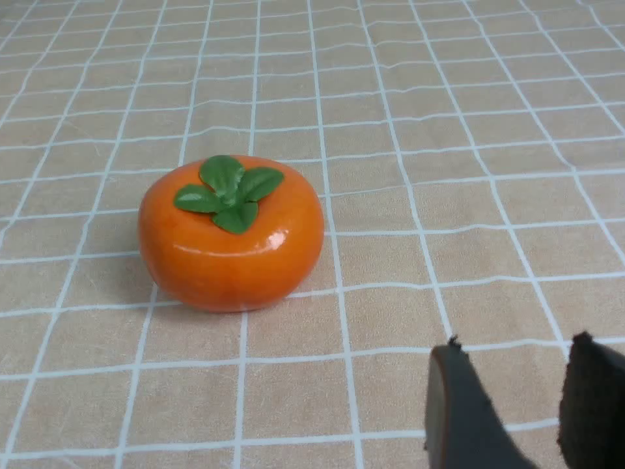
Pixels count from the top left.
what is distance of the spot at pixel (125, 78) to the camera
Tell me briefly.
Around 49.0 cm.
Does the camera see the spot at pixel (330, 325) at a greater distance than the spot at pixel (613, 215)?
no
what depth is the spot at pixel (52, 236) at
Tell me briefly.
Around 34.1 cm.
